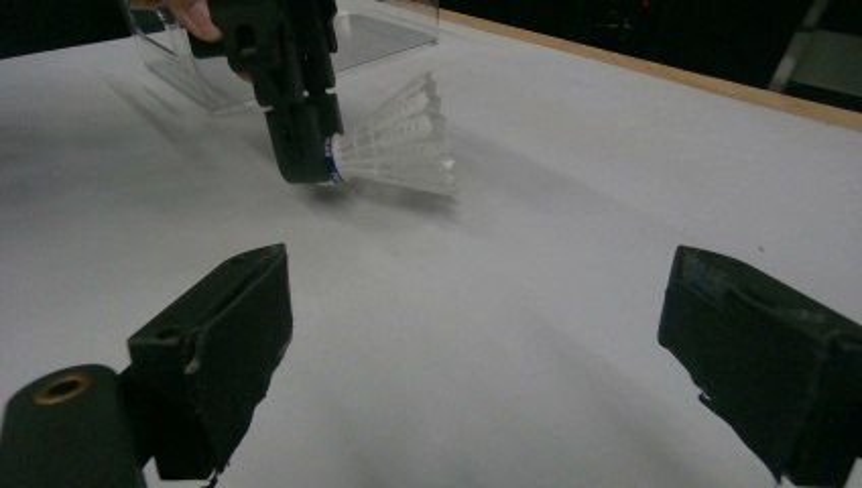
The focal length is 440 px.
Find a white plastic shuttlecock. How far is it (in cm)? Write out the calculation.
Pixel: (393, 151)
Edges: (327, 161), (442, 134)
Apparent size = sqrt((442 - 327)**2 + (161 - 134)**2) = 118 px
True size ~ 6.2 cm
Depth = focal length * true size / apparent size = 440 * 6.2 / 118 = 23.1 cm
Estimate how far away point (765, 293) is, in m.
0.070
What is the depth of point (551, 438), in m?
0.153
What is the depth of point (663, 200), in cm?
25.5
